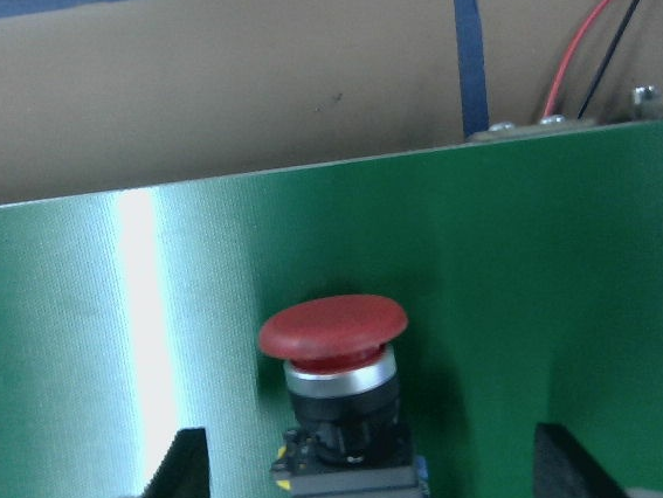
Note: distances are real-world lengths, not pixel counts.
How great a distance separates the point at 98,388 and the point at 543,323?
138mm

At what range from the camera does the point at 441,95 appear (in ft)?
0.733

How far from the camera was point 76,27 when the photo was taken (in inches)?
9.21

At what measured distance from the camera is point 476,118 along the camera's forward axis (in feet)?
0.732

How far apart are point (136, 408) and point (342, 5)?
173 millimetres

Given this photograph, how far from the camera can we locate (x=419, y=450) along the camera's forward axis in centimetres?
16.6

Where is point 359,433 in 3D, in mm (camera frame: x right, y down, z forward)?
(7, 48, 143)

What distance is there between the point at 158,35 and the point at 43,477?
17.6 cm

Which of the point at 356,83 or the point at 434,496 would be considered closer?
the point at 434,496

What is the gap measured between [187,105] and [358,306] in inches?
5.15

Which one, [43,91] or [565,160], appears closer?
[565,160]

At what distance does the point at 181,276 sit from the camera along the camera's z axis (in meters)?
0.168

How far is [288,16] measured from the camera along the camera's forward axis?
226mm

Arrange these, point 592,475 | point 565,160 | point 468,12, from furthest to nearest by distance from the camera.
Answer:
point 468,12 → point 565,160 → point 592,475

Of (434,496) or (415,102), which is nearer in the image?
(434,496)

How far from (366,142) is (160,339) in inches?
4.54

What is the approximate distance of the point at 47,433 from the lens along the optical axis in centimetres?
17.5

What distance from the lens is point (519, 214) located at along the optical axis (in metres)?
0.158

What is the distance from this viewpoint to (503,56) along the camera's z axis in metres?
0.220

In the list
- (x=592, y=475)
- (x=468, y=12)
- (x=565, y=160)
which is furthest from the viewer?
(x=468, y=12)

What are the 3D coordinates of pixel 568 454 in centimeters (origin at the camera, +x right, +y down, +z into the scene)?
(5.5, 4.8, 12.7)

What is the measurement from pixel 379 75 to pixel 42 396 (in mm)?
172

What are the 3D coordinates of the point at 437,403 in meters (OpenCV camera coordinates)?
(0.032, 0.047, 0.164)
